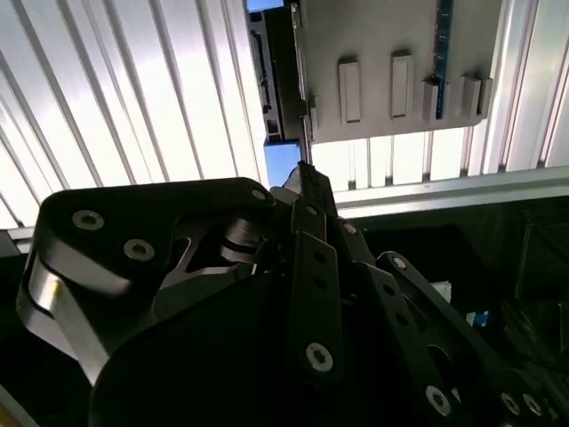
Give the depth of the holder seen at <392, 53> relative to the camera.
=> The holder seen at <392, 53> sits about 11.9 inches away.
How far is point <248, 204> away from the holder seen at <392, 53>?
=> ~10.1 inches
How far back from the lens is point <248, 204>?
=> Looks like 4.4 inches.
